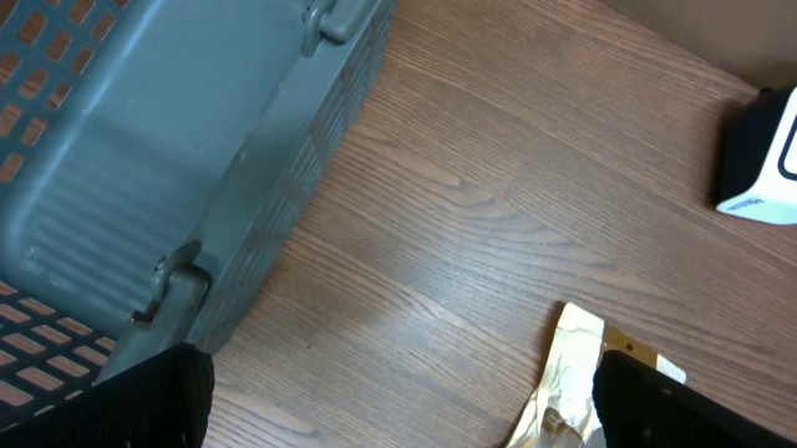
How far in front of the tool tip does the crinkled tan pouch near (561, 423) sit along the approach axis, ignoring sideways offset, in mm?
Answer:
200 mm.
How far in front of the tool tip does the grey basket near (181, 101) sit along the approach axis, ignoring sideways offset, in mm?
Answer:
337 mm.
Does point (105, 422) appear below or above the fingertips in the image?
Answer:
Below.
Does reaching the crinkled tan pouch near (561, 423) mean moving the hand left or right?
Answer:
Right.
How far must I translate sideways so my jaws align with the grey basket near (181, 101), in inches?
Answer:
Left: 8.5 in.
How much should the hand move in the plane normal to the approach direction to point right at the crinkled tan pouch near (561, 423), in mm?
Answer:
Right: 160 mm, then down: 280 mm.
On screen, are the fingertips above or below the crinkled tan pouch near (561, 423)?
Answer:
Above.
